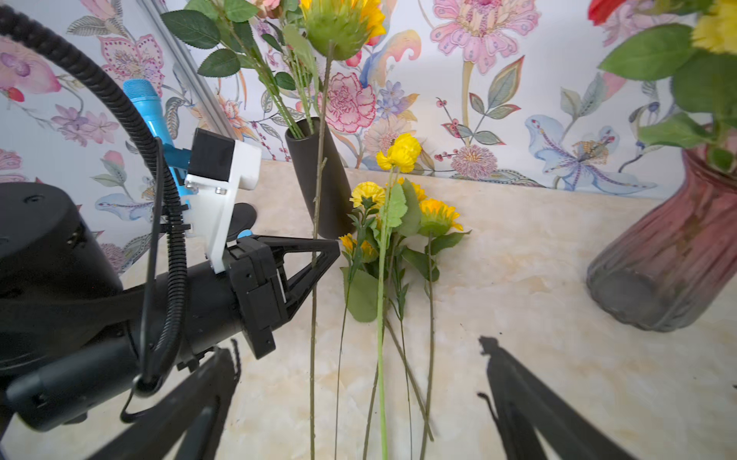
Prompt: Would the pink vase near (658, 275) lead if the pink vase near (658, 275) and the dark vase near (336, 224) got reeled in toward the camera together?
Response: yes

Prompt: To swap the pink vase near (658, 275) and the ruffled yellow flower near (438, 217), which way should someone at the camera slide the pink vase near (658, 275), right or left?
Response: left

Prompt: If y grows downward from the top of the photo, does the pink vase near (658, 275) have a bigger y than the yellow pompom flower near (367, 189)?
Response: yes

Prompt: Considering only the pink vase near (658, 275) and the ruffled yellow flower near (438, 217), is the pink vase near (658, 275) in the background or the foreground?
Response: the foreground

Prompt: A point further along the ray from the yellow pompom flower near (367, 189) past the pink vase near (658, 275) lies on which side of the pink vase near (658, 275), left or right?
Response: right

